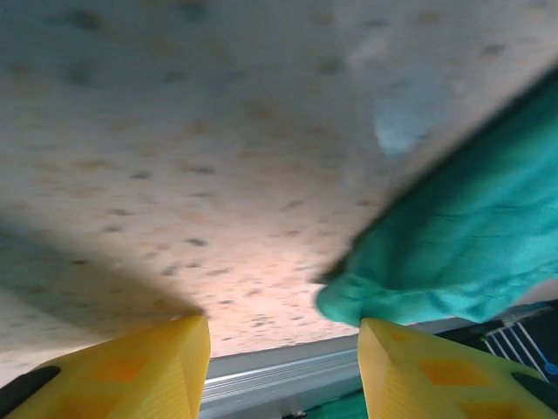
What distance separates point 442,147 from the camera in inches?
2.48

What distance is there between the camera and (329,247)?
0.274 feet

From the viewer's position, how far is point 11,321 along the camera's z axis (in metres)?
0.065

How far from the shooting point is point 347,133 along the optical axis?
52 mm

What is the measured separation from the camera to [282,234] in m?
0.071

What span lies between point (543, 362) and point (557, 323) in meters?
0.076

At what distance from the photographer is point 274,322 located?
0.121m

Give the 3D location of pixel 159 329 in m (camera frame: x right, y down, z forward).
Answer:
(-0.028, 0.028, 0.080)

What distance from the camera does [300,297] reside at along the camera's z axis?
0.353 ft

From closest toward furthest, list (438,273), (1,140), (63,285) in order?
(1,140) → (63,285) → (438,273)

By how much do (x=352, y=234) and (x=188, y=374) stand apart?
1.94 inches

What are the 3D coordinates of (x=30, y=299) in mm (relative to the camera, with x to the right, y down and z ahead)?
(-45, 17, 61)

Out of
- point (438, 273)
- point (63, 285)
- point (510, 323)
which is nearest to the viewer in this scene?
point (63, 285)

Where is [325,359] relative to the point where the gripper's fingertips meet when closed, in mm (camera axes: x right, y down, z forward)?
(29, 62, 125)

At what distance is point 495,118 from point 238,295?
0.070 metres

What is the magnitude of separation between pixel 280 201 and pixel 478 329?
1.470 ft

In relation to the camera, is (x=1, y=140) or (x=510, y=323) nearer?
(x=1, y=140)

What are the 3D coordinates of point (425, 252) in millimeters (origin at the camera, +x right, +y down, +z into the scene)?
(33, 10, 75)

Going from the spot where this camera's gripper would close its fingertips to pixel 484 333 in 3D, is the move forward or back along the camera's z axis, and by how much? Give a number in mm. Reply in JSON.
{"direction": "forward", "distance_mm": 331}

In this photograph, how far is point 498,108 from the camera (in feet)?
0.192

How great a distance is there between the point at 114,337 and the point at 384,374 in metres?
0.067

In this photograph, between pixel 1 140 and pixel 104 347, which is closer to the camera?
pixel 1 140

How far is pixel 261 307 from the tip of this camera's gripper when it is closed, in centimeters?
1.3

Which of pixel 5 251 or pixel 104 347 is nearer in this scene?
pixel 5 251

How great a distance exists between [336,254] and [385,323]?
21 mm

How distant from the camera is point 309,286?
102 millimetres

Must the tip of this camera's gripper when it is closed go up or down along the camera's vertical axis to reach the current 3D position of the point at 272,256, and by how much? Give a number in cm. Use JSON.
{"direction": "up", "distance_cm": 2.4}
